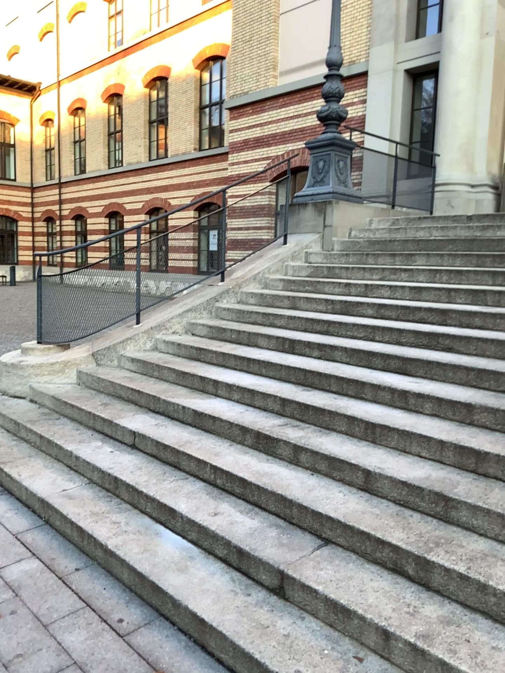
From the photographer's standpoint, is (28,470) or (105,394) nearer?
(28,470)

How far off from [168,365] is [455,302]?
2426mm

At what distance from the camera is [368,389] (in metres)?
3.65

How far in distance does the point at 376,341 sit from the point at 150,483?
6.37ft

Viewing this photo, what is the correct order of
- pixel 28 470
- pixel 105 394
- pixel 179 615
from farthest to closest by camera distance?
pixel 105 394
pixel 28 470
pixel 179 615

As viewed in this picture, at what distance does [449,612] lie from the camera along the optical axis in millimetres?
2107

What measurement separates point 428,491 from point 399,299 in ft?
7.41

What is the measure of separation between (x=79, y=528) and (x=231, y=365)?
1.78 metres

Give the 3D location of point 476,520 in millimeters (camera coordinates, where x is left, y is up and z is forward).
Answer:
(-988, -843, 2445)

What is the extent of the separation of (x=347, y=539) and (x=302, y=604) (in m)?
0.37

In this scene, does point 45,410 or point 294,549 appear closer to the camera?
point 294,549

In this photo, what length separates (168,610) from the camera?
2.50 metres

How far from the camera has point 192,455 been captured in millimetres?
3385

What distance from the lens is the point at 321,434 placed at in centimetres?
331

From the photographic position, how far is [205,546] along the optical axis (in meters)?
2.78

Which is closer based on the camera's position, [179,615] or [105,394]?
[179,615]

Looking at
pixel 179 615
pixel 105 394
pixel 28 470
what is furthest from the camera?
pixel 105 394

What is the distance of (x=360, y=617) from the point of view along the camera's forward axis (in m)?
2.14

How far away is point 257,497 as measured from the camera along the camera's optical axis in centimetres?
297

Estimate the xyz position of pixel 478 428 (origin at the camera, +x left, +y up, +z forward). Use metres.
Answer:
(-1.21, -0.53, 2.96)

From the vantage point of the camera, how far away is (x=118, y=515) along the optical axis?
10.3 ft

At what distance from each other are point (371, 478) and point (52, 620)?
5.35 ft

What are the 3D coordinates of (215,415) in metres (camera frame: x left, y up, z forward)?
(0.24, -0.59, 3.78)
